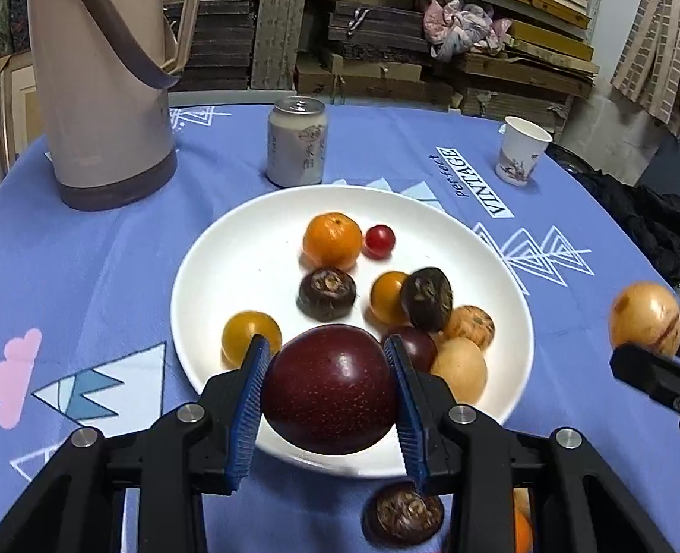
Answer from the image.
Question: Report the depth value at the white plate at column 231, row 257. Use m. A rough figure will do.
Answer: 0.28 meters

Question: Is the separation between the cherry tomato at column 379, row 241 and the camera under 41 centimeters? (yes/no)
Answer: yes

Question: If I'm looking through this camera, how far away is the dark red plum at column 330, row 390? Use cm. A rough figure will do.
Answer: 9 centimeters

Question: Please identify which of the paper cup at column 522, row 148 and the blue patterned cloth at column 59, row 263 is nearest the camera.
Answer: the blue patterned cloth

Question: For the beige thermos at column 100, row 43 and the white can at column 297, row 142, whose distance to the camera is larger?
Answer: the white can

